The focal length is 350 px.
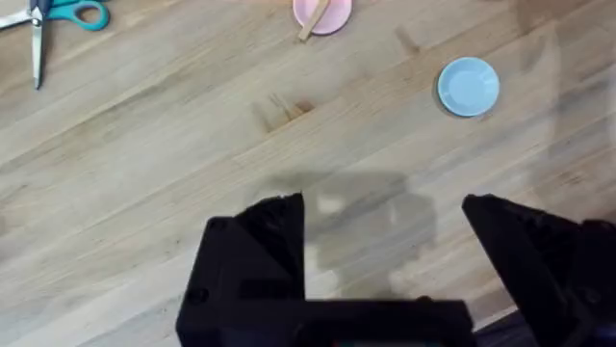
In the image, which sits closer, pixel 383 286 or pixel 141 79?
pixel 383 286

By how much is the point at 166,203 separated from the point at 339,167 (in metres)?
0.241

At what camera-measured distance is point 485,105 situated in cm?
46.2

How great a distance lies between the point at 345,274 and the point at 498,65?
34.9 centimetres

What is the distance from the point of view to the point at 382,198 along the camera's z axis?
0.470 metres

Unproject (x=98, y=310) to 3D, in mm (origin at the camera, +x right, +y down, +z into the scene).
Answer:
(-281, 182, 477)

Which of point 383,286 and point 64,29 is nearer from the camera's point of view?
point 383,286

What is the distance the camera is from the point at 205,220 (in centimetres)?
47.8

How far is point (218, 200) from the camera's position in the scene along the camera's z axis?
0.479m

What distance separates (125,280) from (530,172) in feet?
1.850

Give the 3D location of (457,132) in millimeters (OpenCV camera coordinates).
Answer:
(205, -60, 471)

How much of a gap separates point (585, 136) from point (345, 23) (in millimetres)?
353

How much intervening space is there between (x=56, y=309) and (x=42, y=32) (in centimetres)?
38.7

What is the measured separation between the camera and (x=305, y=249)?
46.6 cm

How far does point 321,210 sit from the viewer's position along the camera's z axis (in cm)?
47.3

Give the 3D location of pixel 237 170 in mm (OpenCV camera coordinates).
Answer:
(-93, -9, 481)

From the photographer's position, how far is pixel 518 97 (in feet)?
1.543

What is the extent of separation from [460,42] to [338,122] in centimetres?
19.9

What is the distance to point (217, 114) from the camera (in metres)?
0.486

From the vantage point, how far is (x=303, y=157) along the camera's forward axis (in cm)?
47.8
